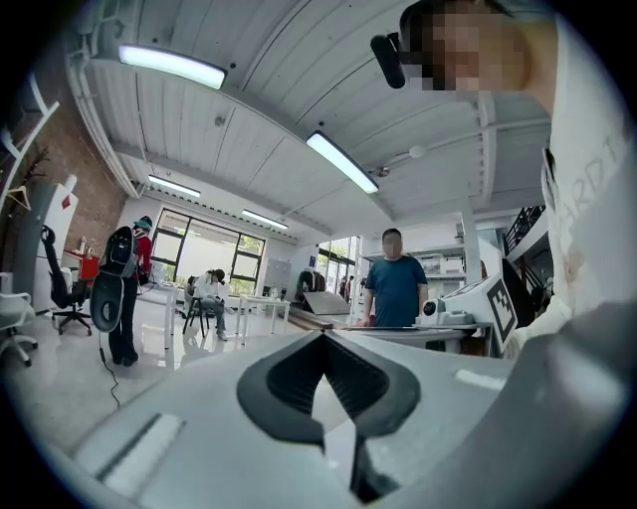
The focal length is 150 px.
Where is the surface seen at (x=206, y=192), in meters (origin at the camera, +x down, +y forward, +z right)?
(-1.566, 3.002, -2.810)

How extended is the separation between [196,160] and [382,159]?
312.7cm

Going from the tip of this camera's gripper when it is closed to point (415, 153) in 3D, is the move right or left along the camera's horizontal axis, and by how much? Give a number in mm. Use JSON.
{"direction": "right", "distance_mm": 1035}

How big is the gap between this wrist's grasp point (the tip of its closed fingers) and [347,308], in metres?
5.60

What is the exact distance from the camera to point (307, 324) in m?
3.90

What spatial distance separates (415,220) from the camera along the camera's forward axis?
9.052 feet

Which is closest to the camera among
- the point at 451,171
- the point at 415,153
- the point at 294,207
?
the point at 415,153

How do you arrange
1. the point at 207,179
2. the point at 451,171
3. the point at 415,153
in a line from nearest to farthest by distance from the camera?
the point at 415,153 < the point at 451,171 < the point at 207,179

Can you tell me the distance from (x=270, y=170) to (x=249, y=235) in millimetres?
3138

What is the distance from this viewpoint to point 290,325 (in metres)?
3.78

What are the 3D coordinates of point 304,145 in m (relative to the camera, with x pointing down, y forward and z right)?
(-1.300, 1.526, -0.200)

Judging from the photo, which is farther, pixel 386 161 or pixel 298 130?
pixel 386 161

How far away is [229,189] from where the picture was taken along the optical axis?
2612mm

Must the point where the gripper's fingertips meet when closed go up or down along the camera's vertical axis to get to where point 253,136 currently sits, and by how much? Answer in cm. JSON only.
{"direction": "up", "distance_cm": 168.5}

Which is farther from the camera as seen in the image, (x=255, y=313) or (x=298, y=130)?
(x=255, y=313)

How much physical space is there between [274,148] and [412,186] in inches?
89.49

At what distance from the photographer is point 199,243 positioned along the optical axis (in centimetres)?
386.4

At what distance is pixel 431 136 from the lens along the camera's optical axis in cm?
126.2

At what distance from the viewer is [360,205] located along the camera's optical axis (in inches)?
119.14

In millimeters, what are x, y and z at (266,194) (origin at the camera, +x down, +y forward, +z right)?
(-1345, 3027, -1194)

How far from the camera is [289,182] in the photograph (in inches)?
101.76

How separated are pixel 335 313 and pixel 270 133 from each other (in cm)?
487.2

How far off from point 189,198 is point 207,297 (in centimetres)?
322.7

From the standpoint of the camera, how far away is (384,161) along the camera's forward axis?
6.022 feet

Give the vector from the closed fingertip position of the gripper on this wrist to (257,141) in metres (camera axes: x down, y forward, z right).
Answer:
(-1.660, 1.602, -0.902)

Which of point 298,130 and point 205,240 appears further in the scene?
point 205,240

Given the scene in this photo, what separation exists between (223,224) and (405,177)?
4995 mm
